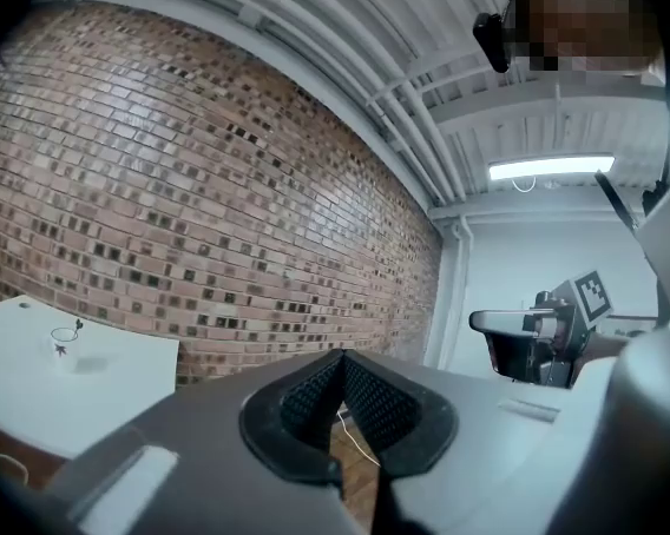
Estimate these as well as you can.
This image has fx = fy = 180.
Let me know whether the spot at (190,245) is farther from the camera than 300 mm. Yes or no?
Yes

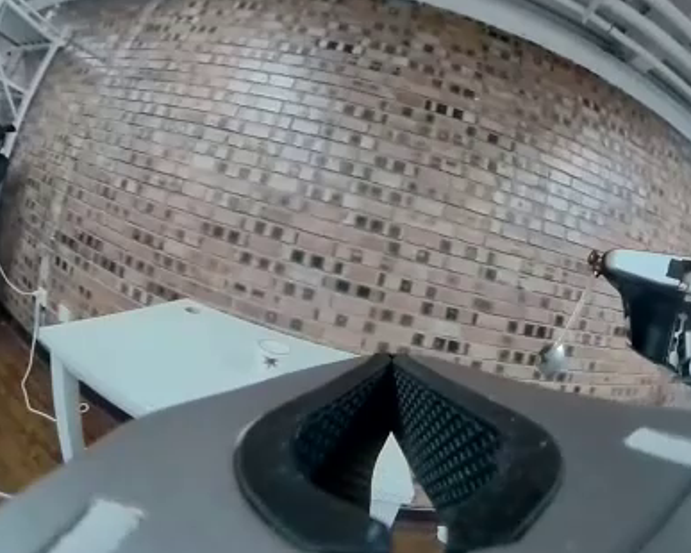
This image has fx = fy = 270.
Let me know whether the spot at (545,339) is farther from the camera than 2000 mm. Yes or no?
No

